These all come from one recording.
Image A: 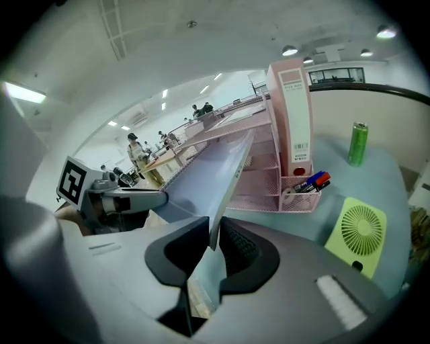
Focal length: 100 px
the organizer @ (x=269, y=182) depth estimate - 243 mm
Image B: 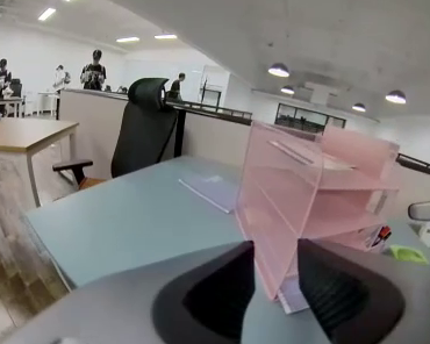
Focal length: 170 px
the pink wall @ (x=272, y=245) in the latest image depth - 293 mm
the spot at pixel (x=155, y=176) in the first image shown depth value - 2214 mm
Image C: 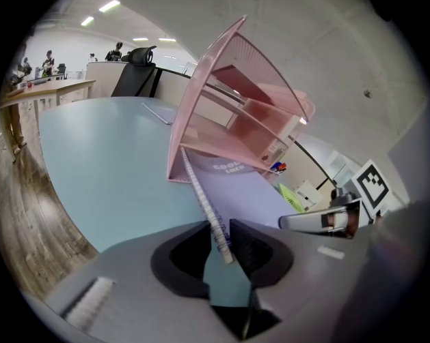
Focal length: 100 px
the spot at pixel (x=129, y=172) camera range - 152 mm
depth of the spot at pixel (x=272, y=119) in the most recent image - 273 mm
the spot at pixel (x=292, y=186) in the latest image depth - 847 mm
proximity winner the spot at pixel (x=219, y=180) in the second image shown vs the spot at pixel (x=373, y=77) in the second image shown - the spot at pixel (x=219, y=180) in the second image shown
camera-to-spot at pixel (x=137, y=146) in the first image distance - 1924 mm
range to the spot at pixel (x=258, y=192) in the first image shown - 234 mm
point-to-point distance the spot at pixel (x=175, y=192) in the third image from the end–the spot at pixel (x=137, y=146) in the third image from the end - 2514 mm
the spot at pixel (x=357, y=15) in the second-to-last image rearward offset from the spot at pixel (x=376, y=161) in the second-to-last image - 1401 mm
